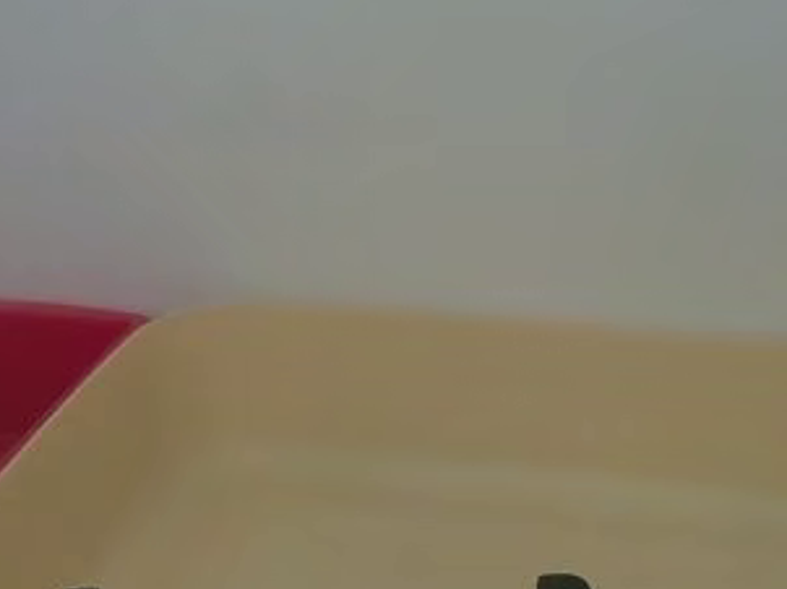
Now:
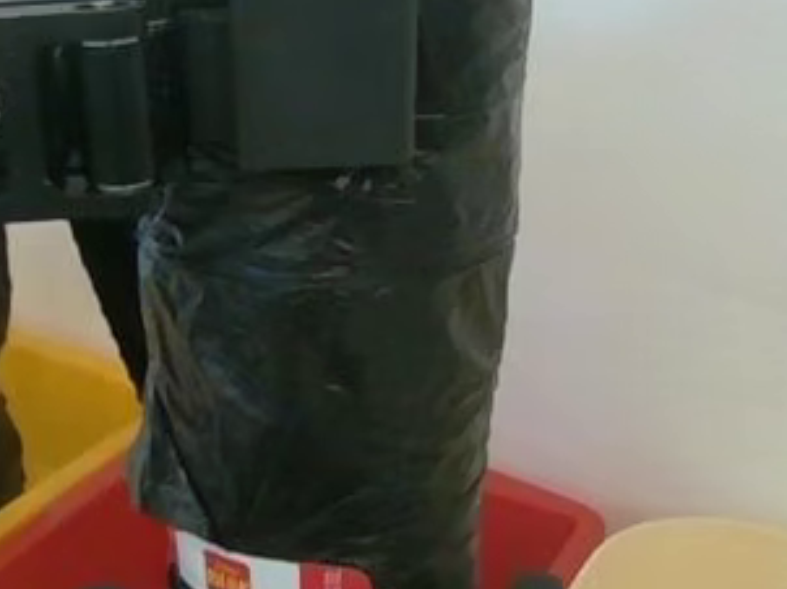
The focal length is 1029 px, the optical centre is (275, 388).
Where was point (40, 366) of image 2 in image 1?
out of view
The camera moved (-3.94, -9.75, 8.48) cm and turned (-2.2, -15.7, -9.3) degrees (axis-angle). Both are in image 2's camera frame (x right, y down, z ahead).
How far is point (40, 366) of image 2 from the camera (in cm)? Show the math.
Same point in image 1: out of view, so can't triangulate
Depth ≈ 51.7 cm
